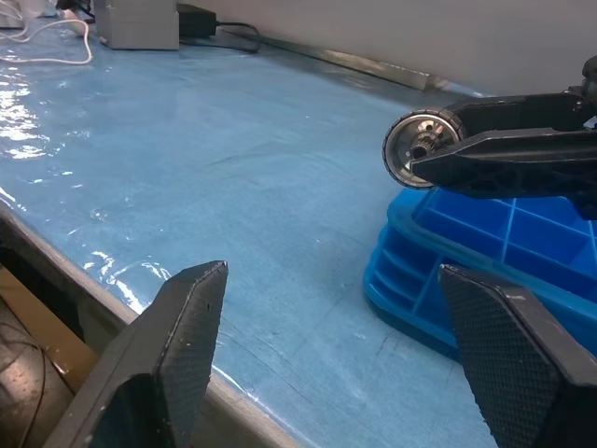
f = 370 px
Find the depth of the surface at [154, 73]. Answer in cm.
It's about 51.9cm away.
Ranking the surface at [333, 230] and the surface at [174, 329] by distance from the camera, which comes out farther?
I think the surface at [333, 230].
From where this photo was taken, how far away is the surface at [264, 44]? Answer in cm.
87.7cm from the camera.
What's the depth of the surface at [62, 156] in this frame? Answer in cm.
28.4cm or so.
